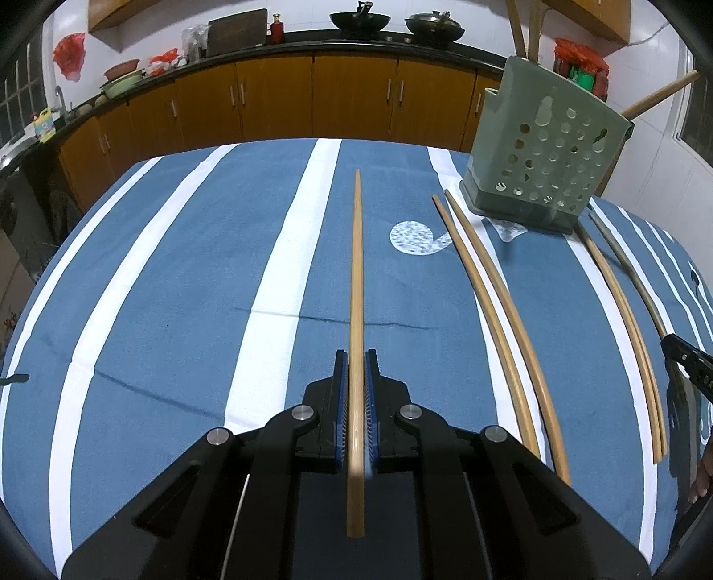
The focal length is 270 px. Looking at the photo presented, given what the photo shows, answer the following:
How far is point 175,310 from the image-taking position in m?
0.14

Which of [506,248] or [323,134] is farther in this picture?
[323,134]

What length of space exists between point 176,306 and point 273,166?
6.78 inches

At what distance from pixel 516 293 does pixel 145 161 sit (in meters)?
0.49

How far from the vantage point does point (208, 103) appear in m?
1.01

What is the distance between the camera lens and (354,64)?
3.015 feet

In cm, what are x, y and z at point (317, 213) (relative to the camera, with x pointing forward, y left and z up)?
(20.2, 2.9, 5.7)

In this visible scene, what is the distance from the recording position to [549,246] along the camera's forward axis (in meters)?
0.20

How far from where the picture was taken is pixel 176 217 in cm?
19.6

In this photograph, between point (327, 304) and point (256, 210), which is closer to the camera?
point (327, 304)

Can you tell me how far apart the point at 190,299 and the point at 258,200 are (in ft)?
0.34

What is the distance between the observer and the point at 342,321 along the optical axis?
145mm

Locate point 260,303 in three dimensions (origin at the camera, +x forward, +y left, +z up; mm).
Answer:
(149, 53, -8)

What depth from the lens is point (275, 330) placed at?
0.456ft

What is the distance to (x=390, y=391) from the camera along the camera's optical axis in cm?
8.8

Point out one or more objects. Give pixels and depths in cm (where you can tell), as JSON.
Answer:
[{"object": "green perforated utensil holder", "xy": [542, 152], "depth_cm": 16.1}, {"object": "wooden chopstick", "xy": [357, 277], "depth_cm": 16.0}, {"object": "darker single stick", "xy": [633, 272]}]

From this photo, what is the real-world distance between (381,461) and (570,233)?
29.0 centimetres

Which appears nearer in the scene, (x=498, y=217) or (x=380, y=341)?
(x=380, y=341)
